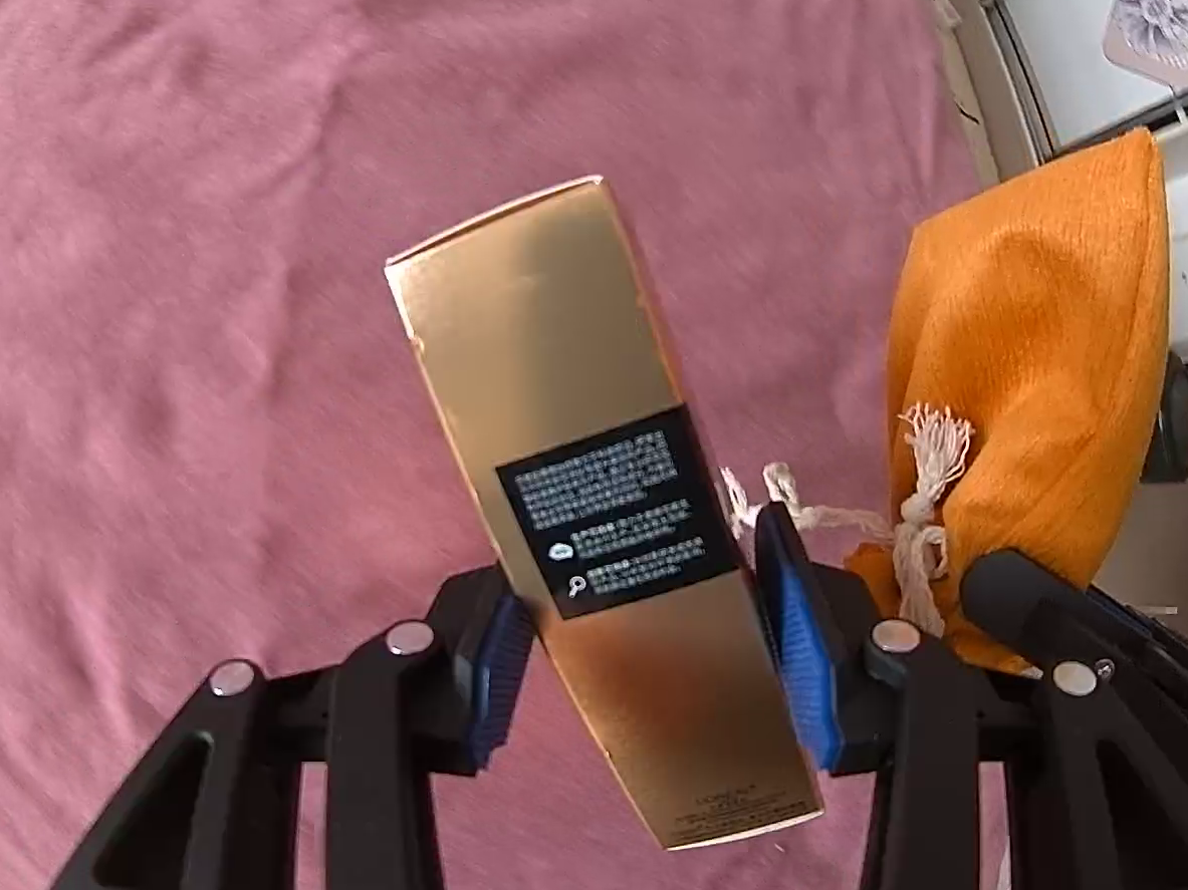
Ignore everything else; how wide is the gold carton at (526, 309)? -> Around 3.5 cm across.
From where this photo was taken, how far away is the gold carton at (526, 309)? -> I'd say 8.5 cm.
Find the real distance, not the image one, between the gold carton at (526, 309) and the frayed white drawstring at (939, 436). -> I'd say 10.0 cm.
